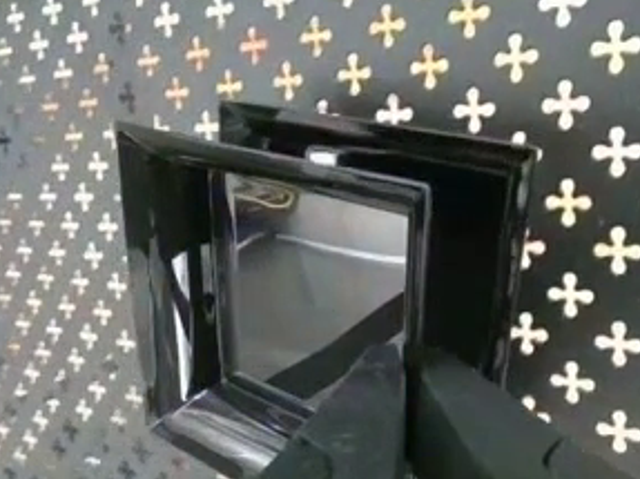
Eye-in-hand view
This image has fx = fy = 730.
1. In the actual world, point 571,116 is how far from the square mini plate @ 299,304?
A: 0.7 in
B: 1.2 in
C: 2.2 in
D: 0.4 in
C
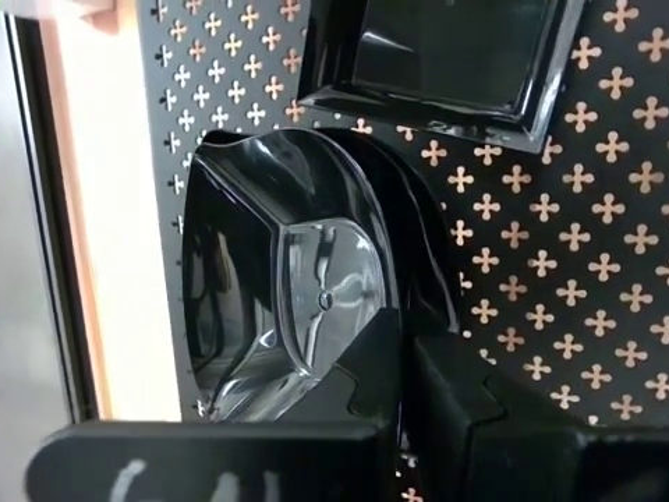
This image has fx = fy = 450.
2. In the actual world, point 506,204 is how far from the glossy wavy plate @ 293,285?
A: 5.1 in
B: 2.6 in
B
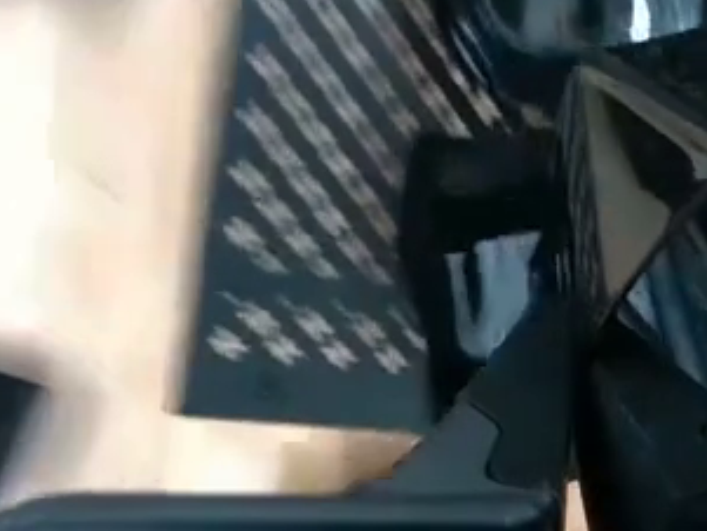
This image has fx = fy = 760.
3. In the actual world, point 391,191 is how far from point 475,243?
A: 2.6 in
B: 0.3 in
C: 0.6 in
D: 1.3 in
D
